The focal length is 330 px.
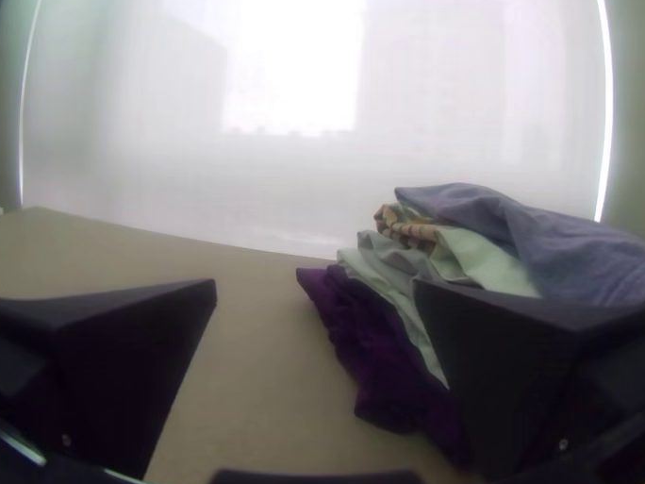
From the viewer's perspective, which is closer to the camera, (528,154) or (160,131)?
(528,154)

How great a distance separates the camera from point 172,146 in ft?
2.25

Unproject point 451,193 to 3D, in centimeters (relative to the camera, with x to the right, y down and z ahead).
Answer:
(13.3, -4.7, 31.3)

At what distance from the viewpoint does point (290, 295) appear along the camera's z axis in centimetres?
43.5

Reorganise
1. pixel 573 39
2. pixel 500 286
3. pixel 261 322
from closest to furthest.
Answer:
pixel 500 286 → pixel 261 322 → pixel 573 39

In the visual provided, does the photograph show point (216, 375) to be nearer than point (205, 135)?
Yes

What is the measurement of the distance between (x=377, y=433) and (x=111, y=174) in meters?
0.87

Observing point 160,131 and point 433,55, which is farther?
point 160,131

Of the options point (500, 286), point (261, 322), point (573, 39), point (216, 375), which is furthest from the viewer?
point (573, 39)

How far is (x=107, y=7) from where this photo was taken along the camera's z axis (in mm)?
592

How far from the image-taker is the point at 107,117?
27.16 inches

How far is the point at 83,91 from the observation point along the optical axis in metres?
0.68

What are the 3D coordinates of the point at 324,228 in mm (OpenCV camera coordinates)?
(5, -28, 685)

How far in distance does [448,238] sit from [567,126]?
0.60 metres

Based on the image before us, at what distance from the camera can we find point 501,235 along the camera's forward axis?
8.17 inches

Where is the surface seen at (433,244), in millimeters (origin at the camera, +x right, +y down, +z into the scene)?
(91, 4, 256)

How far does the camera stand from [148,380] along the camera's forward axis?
6.6 centimetres

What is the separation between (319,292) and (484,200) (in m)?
0.21

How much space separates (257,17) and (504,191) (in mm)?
656

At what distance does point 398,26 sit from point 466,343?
663 mm

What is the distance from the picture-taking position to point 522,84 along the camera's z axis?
1.754 feet

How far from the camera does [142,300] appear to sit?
2.56 inches

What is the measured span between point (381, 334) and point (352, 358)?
1.60 inches
